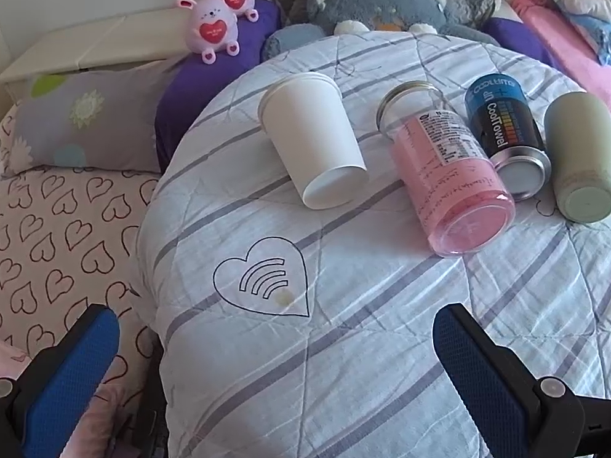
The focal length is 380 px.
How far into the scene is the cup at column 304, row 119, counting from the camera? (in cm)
28.0
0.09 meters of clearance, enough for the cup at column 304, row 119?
Yes
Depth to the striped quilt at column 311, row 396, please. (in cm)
20.1
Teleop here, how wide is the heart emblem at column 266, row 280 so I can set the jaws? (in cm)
6.5
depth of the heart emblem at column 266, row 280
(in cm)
25.6
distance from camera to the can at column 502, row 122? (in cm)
26.7
